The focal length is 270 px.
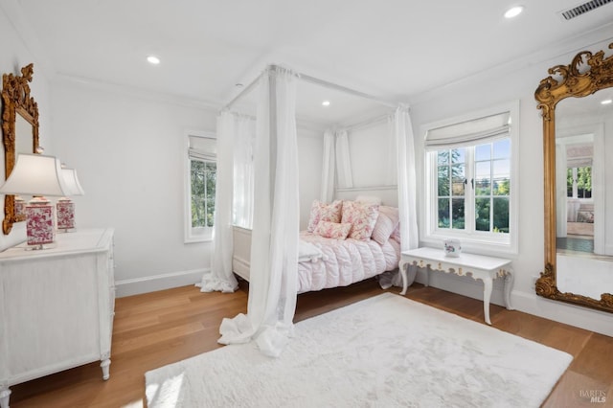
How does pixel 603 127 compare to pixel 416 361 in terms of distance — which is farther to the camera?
pixel 603 127

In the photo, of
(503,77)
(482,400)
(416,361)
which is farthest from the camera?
(503,77)

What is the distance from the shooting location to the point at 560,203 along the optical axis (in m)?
2.53

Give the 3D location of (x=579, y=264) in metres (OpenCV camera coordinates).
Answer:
(2.44, 0.54, 2.44)

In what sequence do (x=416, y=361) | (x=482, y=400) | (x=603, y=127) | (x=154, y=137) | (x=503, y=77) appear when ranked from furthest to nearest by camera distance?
(x=154, y=137) → (x=503, y=77) → (x=603, y=127) → (x=416, y=361) → (x=482, y=400)

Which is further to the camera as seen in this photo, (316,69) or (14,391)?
(316,69)

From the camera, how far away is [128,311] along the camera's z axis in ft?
9.37

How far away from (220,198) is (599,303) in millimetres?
3905

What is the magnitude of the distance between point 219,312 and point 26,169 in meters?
1.95

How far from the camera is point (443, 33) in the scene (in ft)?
7.43

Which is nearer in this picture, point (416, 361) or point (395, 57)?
point (416, 361)

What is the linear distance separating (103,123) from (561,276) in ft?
16.6

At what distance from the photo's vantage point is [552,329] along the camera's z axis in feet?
7.84

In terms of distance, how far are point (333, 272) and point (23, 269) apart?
2.32 m

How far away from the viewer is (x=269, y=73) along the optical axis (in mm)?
2383

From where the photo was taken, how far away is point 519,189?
9.25 feet

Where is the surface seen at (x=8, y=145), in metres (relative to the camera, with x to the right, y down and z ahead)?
(-2.08, -0.41, 1.90)

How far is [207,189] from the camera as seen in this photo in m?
3.94

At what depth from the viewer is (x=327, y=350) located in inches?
82.7

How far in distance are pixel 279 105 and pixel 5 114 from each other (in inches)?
75.0

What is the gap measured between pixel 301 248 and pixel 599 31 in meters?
3.15

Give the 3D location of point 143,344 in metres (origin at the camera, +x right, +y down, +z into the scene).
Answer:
(-1.32, 1.14, 2.21)

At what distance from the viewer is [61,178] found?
1711 mm
